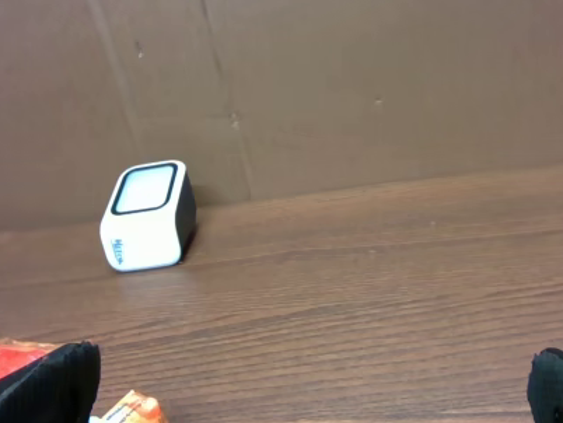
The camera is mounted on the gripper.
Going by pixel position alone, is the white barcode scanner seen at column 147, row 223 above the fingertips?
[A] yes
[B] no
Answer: A
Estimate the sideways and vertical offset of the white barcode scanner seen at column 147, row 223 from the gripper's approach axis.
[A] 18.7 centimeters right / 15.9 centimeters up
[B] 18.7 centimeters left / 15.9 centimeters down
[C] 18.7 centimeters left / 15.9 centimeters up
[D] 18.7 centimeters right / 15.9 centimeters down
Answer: B
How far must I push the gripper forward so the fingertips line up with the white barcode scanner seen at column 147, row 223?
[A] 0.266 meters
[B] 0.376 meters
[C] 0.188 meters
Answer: B
